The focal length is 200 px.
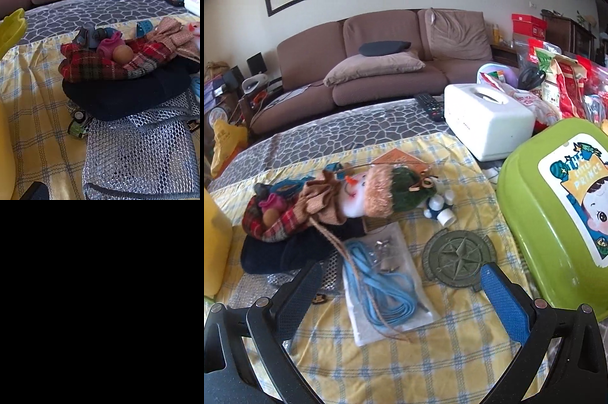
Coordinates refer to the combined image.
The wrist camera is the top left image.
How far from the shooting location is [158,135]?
200 millimetres

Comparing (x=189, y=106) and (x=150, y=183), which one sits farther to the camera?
(x=189, y=106)

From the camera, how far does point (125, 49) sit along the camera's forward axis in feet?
0.709

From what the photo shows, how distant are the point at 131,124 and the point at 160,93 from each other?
0.147ft

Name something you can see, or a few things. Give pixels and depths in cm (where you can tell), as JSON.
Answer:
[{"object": "silver mesh cloth", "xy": [141, 164]}, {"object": "dark cloth", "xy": [130, 95], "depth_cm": 19.4}, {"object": "wooden ball", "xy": [122, 53], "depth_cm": 21.4}, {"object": "small toy car", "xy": [78, 124], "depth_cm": 20.3}]

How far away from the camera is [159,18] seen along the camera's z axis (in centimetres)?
42.7

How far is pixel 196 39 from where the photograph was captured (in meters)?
0.239

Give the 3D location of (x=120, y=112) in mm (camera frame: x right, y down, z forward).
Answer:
(19, 11, 185)

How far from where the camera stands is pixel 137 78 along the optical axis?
215 millimetres

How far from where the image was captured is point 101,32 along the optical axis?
224mm

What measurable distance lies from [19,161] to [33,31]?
329mm

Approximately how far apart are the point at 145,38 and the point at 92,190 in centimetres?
19.1

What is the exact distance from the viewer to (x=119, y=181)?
6.59 inches

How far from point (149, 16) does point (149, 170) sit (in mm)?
382

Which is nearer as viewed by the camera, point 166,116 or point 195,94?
point 166,116

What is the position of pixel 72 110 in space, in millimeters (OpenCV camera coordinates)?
(-31, 11, 221)

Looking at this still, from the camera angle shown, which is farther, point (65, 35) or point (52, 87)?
point (65, 35)

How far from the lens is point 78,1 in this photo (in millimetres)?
549
